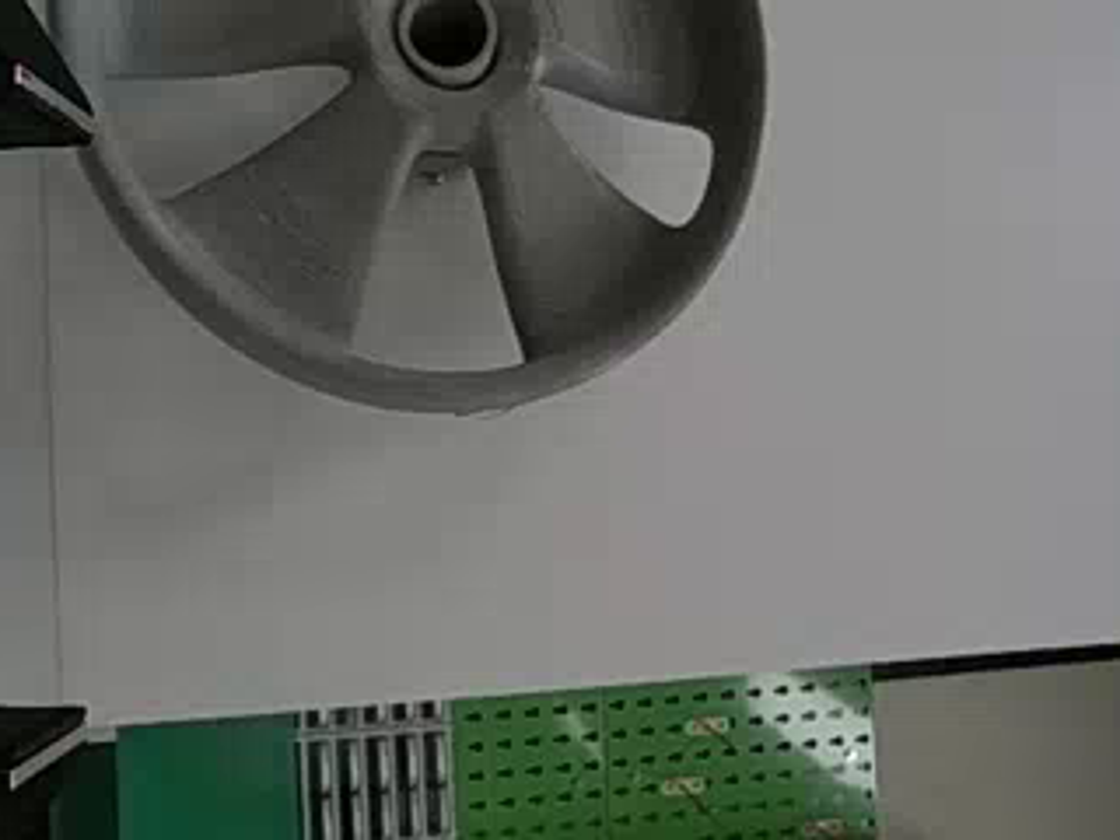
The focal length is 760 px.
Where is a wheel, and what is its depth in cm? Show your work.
Location: (257, 243)
Edge pixels: (106, 206), (743, 206)
Size in the image = 743 − 106 = 637 px
True size ≈ 25.2 cm
Distance from the camera = focal length × true size / size in the image = 760 × 25.2 / 637 = 30.1 cm
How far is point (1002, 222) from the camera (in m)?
0.43
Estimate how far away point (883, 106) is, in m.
0.42
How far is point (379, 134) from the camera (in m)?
0.29
